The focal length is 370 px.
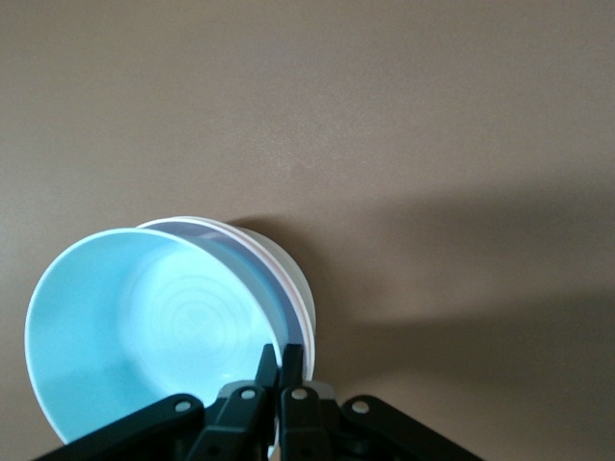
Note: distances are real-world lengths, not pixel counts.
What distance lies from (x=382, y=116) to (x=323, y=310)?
10.9 cm

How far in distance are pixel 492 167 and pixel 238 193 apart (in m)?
0.135

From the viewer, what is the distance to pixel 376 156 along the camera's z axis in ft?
0.630

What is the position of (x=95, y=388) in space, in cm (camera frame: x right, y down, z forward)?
(-10.1, 7.4, 17.4)

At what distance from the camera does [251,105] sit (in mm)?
207

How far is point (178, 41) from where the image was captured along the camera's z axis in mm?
215

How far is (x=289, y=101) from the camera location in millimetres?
201

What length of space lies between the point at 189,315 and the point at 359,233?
9.9 cm

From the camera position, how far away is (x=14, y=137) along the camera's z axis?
0.840 ft

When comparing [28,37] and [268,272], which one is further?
[28,37]

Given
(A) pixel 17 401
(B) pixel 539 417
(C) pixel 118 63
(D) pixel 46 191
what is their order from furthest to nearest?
1. (A) pixel 17 401
2. (D) pixel 46 191
3. (C) pixel 118 63
4. (B) pixel 539 417

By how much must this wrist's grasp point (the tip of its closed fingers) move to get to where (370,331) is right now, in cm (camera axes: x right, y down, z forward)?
(4.4, -0.5, 4.0)

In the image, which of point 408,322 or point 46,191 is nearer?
point 408,322

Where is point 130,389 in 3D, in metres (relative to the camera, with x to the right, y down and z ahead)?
(-0.090, 0.079, 0.185)

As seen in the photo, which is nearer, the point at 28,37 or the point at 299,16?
the point at 299,16

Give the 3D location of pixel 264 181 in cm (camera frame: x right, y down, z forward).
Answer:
(-2.6, -2.9, 21.0)

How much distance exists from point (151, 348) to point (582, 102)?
0.785 ft

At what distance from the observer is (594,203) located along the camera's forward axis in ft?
0.550

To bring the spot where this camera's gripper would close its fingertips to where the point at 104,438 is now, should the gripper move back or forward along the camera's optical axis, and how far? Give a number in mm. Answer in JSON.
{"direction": "back", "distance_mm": 68}

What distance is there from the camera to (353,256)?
20.2cm

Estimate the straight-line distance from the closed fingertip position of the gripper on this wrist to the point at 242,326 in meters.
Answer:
0.036

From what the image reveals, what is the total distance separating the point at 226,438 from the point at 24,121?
0.270 metres

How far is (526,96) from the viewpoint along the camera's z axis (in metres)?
0.170

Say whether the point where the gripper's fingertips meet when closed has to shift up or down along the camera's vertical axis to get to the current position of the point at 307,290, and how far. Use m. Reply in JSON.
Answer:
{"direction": "up", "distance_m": 0.028}

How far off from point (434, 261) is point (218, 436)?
0.447 ft

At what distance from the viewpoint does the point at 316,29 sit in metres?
0.193

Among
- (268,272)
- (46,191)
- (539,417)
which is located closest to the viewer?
(268,272)
